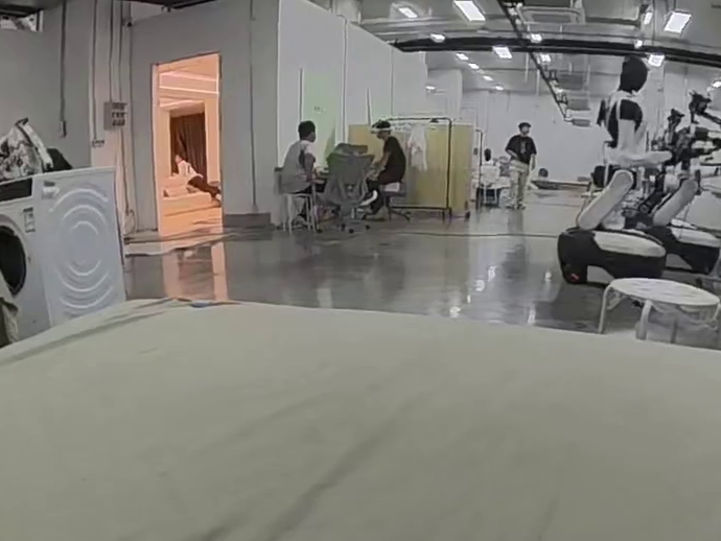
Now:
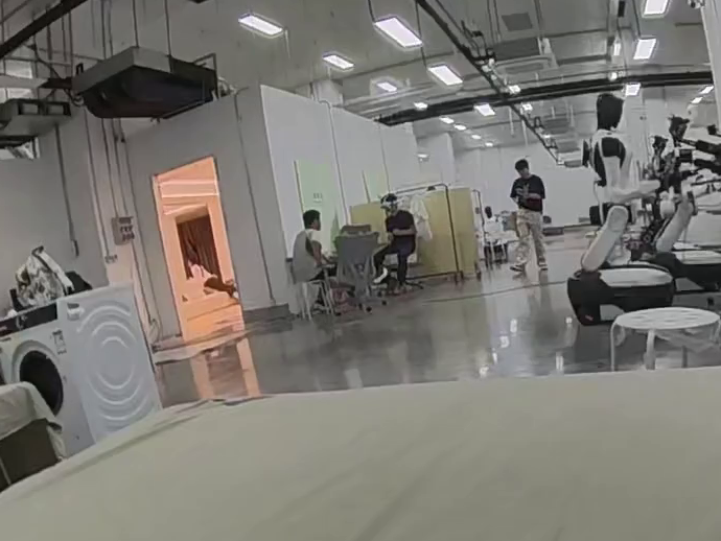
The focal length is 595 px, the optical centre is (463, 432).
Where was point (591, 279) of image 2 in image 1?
[584, 238]
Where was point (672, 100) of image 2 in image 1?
[693, 79]
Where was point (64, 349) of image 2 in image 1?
[33, 228]
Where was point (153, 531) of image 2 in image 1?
[91, 437]
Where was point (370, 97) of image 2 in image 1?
[389, 20]
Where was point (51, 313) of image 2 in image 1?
[25, 189]
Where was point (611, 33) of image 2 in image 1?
[645, 1]
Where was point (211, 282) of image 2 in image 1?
[195, 181]
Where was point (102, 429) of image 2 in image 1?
[60, 315]
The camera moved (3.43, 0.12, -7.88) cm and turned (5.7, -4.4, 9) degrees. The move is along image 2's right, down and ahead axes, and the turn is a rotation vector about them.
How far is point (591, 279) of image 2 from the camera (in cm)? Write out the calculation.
In image 1: (584, 238)
Lens distortion: too large to triangulate
Depth by eye ≈ 387.2 cm
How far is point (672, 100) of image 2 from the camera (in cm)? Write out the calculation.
In image 1: (693, 79)
Lens distortion: too large to triangulate
Depth by eye ≈ 700.2 cm
